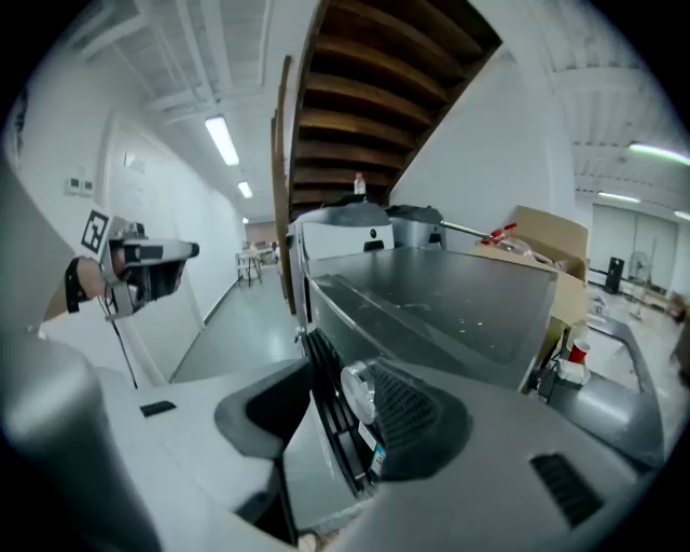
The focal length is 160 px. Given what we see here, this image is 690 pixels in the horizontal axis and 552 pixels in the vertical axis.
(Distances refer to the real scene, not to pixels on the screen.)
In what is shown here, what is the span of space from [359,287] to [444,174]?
62.78 inches

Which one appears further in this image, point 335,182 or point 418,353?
point 335,182

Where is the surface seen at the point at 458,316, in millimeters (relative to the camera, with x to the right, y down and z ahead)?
(127, 42, 160)

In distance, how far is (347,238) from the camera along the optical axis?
2.513 feet

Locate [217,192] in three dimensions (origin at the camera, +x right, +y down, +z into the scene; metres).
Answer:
(-2.550, -1.723, 2.502)

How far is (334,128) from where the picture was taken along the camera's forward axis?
964mm

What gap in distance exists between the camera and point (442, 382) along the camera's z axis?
6.8 cm

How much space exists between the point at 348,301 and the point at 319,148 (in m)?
1.463

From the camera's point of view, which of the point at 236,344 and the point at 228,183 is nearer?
the point at 236,344

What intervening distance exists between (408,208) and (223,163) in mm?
3211

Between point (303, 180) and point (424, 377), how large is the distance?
166.6 centimetres

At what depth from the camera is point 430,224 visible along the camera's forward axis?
1.111 metres

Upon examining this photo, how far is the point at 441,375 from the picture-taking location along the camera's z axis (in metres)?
0.073

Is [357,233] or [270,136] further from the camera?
[270,136]

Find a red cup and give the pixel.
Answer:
(579,353)

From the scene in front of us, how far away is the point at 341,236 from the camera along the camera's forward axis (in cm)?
75.9

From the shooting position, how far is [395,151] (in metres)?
1.377

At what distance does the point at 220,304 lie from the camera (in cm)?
225.7
